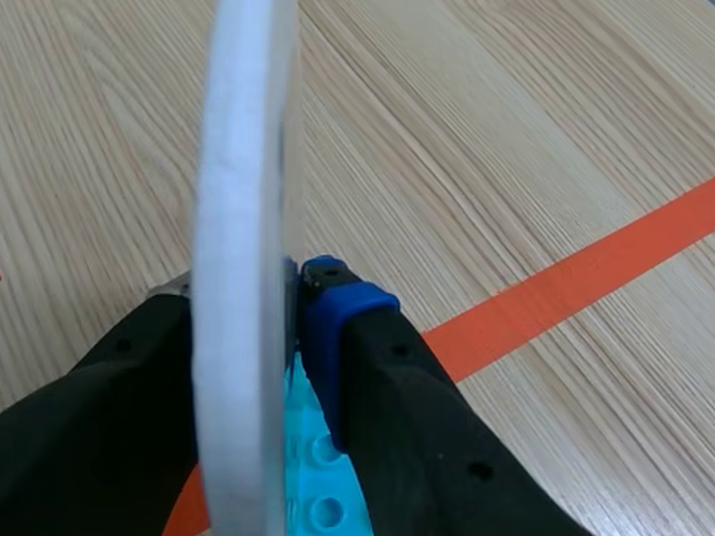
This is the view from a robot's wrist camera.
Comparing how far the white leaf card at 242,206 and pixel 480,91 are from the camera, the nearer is the white leaf card at 242,206.
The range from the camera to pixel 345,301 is 4.2 inches.
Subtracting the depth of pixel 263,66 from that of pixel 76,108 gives 6.4 inches.
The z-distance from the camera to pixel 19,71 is 9.4 inches.
